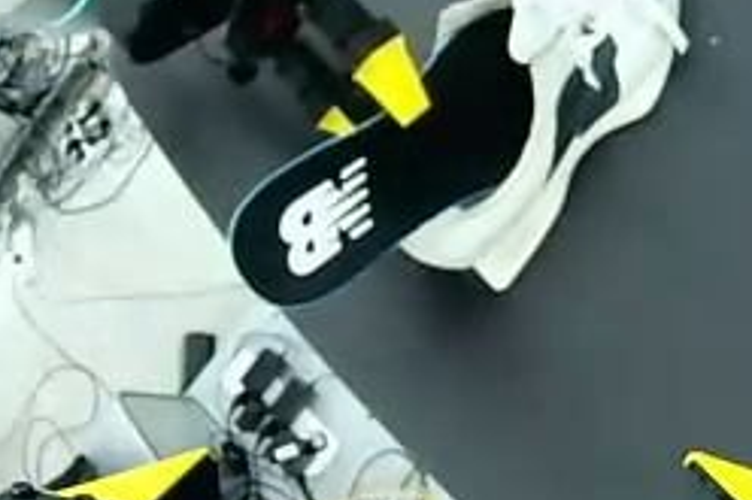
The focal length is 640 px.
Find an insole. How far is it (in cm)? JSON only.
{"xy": [322, 219], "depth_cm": 28.8}
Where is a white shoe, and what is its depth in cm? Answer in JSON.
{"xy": [592, 7], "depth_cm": 36.3}
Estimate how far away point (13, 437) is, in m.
1.531
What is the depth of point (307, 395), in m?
1.127
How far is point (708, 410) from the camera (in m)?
0.362
